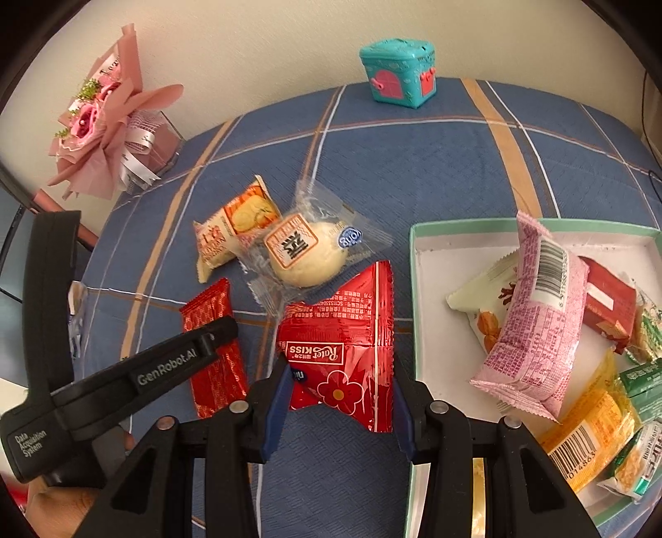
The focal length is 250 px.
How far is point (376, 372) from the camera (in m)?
0.100
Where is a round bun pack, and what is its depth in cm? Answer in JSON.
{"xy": [308, 258], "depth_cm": 15.7}
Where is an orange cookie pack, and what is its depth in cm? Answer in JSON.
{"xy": [232, 231], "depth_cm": 20.3}
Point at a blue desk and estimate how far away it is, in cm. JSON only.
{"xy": [435, 174], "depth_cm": 19.6}
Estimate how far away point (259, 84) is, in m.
0.347
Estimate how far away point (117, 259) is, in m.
0.334
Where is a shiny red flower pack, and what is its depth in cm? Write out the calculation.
Position in the image: (345, 339)
Edges: (276, 344), (393, 347)
Size in the image = √((393 - 276)² + (347 - 344)²) = 117 px
Real size ≈ 5.3 cm
Distance from the camera = focal length · real size / size in the image = 250 · 5.3 / 117 = 11.3 cm
